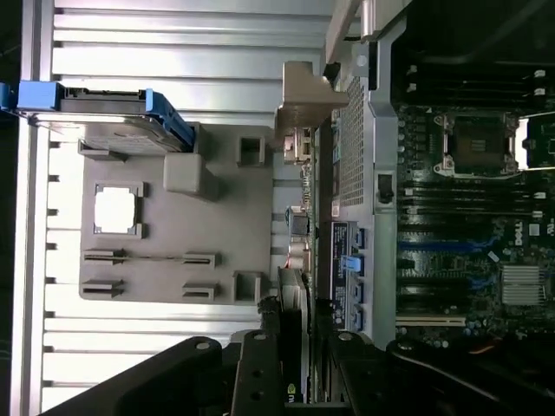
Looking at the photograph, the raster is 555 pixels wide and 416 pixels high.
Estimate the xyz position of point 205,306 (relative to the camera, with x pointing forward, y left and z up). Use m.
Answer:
(0.396, 0.082, -0.109)

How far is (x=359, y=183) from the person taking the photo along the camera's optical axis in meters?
0.270

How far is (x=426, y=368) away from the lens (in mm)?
91

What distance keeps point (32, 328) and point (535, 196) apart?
1.943 ft

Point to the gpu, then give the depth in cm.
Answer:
[293, 321], 13.7 cm

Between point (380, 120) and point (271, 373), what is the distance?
0.637 feet

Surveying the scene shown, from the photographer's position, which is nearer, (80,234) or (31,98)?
(31,98)

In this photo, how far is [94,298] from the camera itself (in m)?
0.375

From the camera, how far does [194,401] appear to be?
94 mm

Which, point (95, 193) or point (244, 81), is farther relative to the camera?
point (244, 81)

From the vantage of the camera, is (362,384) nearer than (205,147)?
Yes

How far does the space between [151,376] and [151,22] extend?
1.429 ft

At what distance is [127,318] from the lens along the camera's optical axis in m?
0.398

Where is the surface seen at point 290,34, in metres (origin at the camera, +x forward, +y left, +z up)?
(0.404, -0.017, 0.212)

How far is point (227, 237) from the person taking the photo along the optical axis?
15.39 inches

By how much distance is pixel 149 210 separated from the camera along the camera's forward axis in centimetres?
38.9

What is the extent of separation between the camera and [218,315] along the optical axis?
0.395 m

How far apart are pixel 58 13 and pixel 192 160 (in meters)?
0.322
